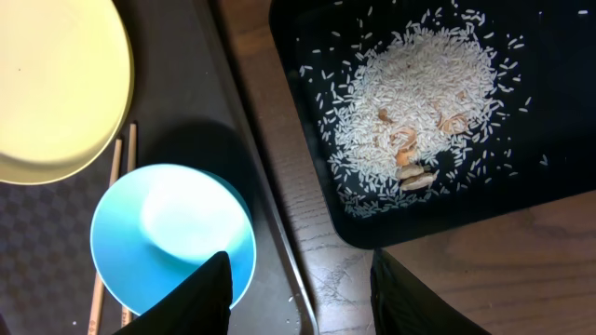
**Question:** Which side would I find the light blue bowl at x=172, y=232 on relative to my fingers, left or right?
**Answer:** left

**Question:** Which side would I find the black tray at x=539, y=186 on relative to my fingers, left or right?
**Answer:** right

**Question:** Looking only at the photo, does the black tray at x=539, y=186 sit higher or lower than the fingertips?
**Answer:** higher

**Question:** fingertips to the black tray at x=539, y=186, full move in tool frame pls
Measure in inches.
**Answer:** right 7.5, down 1.6, forward 5.3

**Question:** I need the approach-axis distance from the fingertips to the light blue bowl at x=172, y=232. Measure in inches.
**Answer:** 5.5

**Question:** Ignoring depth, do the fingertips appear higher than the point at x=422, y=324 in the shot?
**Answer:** yes

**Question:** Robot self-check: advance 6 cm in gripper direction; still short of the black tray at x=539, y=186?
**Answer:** yes

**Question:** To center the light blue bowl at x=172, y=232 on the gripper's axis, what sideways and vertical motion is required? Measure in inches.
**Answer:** left 4.2, down 3.5

